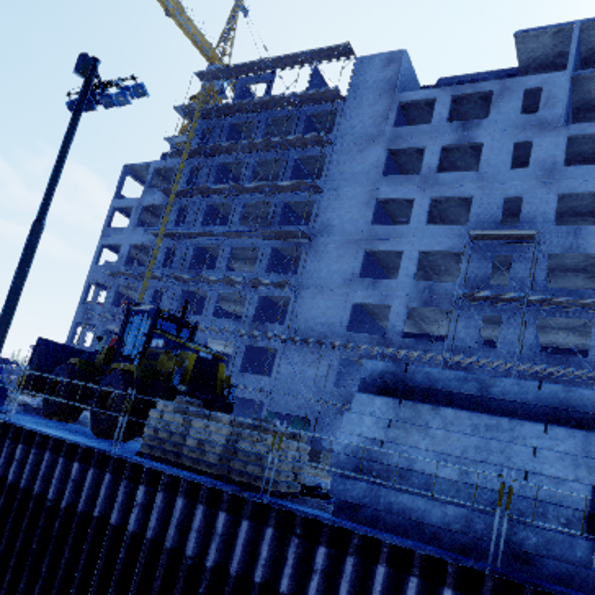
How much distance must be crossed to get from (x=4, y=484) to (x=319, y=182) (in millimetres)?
33997

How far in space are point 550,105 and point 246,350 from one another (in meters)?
26.5

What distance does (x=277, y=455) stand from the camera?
9093mm

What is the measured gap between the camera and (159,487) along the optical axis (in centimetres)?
980

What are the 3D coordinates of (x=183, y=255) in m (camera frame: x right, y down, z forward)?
(-9.84, -3.37, 46.37)

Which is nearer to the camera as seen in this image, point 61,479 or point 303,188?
point 61,479

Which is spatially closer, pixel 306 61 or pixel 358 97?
pixel 358 97

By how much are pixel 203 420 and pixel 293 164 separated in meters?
35.7

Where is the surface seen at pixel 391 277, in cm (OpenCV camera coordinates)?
(772, -147, 4319)

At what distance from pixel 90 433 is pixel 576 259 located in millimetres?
29792

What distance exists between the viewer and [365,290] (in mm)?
36689

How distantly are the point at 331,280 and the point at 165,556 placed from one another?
30169 mm

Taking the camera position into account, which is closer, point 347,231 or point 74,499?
point 74,499

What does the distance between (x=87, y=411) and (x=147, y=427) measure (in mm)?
26309

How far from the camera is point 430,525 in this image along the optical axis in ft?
25.8

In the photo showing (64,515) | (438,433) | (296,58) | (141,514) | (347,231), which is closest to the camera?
(438,433)

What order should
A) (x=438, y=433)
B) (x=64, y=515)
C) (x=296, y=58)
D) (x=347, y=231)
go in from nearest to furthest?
(x=438, y=433)
(x=64, y=515)
(x=347, y=231)
(x=296, y=58)

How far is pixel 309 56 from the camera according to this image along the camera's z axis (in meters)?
46.0

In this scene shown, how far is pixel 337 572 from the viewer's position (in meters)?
7.72

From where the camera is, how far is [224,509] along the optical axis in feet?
29.2

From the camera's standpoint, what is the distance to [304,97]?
146 feet

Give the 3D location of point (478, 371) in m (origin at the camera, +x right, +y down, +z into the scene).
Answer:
(10.89, 4.58, 30.99)

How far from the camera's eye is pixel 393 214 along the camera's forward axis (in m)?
41.8
